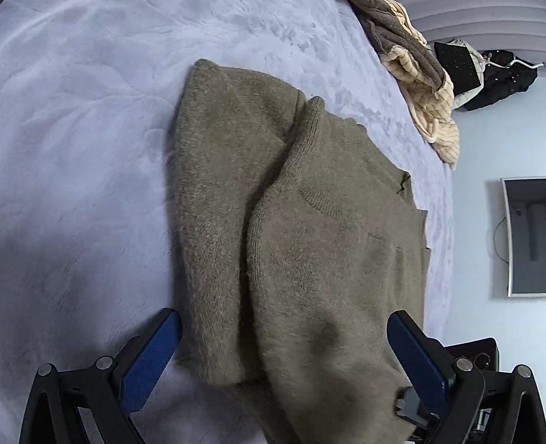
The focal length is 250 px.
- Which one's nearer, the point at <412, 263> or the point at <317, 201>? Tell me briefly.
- Should be the point at <317, 201>.
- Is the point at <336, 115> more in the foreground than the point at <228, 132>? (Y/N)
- N
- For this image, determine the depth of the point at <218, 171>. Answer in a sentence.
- Its depth is about 11.8 cm.
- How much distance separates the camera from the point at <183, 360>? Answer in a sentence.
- It's about 10.4 cm away.
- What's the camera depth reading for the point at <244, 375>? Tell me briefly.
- Roughly 10.3 cm from the viewpoint.
